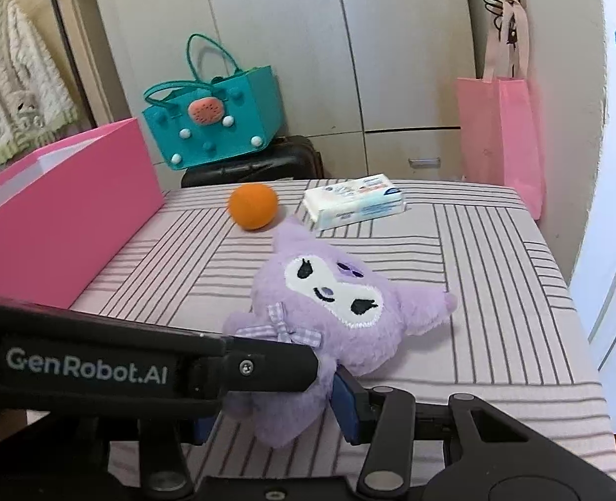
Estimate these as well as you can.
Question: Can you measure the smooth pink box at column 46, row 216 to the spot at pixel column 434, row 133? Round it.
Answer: Best guess: 102 cm.

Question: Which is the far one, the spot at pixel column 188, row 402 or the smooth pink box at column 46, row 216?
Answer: The smooth pink box at column 46, row 216 sits farther back.

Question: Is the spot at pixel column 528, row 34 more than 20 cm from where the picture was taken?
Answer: Yes

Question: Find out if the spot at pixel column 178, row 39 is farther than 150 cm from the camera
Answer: No

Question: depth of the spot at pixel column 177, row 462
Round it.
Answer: Approximately 6 cm.

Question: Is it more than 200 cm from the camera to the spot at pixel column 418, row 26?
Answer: No

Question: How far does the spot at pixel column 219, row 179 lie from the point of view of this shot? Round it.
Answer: Its depth is about 91 cm.

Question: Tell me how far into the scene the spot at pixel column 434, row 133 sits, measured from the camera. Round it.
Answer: I'd estimate 101 cm.

